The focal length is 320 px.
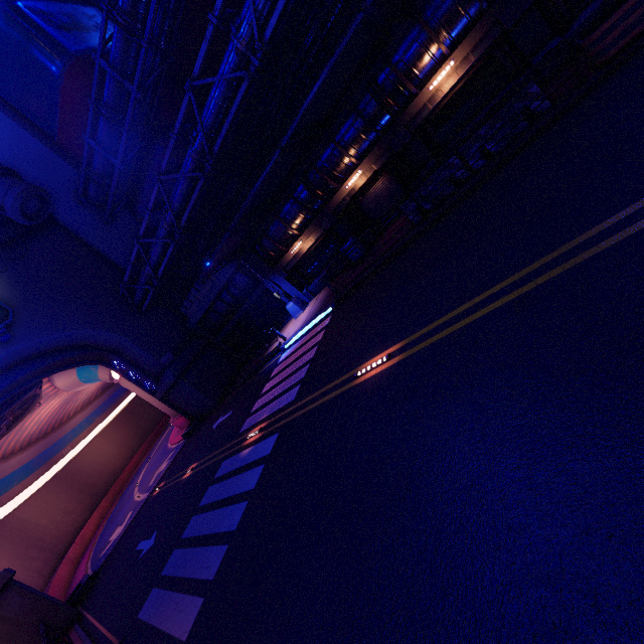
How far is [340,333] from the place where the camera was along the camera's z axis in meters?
11.9

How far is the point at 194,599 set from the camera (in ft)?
24.7

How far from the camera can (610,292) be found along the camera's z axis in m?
4.09

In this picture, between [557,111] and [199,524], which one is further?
[199,524]

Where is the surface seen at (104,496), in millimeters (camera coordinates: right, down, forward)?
(-27802, 22281, 41094)

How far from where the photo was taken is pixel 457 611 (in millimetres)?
3143

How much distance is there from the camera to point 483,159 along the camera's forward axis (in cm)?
1073

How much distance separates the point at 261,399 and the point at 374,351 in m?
8.20

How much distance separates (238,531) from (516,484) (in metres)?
7.03

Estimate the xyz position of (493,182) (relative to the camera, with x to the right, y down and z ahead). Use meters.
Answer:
(5.14, -4.18, 9.65)

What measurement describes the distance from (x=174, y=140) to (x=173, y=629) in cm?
1789

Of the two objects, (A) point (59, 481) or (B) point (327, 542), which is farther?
(A) point (59, 481)

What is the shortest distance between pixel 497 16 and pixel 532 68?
3.63 meters

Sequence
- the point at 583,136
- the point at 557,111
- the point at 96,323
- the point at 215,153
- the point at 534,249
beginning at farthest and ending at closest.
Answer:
the point at 96,323
the point at 215,153
the point at 557,111
the point at 583,136
the point at 534,249

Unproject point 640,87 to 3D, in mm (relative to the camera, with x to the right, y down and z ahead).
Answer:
(6587, -4860, 6660)

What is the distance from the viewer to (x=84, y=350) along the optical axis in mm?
23484

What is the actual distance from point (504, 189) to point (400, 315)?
439 centimetres

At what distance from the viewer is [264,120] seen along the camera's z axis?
14.9 m

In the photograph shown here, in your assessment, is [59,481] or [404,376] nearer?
[404,376]

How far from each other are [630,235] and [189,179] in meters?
17.2

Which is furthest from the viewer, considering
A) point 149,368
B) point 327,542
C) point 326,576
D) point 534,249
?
point 149,368

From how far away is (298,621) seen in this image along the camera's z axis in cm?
464

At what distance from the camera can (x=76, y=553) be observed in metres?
29.6
